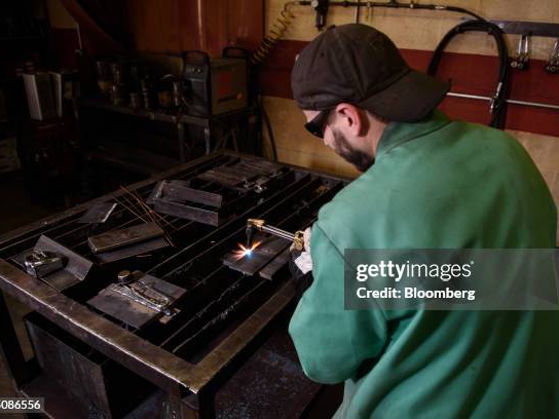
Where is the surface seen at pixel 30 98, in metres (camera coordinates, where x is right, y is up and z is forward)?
(-2.03, 0.91, 3.68)

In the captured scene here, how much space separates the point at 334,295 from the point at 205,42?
324 centimetres

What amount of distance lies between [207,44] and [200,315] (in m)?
2.91

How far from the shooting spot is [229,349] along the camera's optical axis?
1.08 meters

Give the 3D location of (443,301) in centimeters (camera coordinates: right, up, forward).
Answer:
(30, -17, 82)

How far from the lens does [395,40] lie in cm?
281

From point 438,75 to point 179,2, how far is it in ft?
7.08

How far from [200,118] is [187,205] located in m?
1.49

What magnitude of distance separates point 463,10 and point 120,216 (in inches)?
84.7

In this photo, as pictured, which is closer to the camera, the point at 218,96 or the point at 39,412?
the point at 39,412

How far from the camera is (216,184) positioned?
188cm

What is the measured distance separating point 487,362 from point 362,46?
0.69m

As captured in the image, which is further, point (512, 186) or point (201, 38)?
point (201, 38)

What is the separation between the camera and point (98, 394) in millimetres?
1312

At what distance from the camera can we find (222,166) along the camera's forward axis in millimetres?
2076

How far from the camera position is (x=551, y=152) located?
255 centimetres

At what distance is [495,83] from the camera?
8.43 feet

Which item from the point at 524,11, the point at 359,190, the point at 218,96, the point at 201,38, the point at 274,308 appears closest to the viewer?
the point at 359,190

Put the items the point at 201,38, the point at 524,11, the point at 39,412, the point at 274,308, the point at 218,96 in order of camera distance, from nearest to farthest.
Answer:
the point at 274,308, the point at 39,412, the point at 524,11, the point at 218,96, the point at 201,38

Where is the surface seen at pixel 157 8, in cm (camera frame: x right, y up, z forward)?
(-102, 169, 376)

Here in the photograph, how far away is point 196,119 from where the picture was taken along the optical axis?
3056 millimetres

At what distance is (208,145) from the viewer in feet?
10.1

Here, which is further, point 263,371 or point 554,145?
point 554,145
